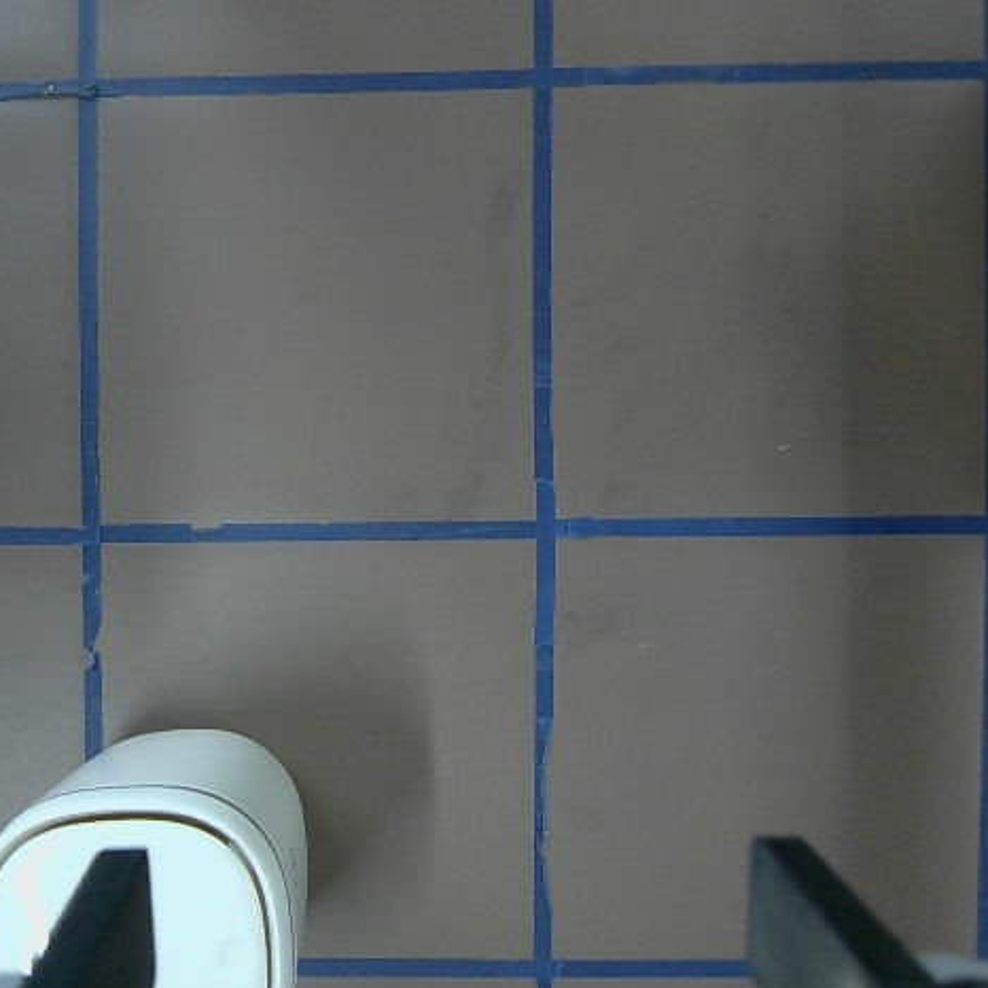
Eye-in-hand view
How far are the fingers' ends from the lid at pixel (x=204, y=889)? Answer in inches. Approx. 10.5 inches
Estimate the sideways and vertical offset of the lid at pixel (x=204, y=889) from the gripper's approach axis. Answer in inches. Left 3.1 inches, down 4.8 inches
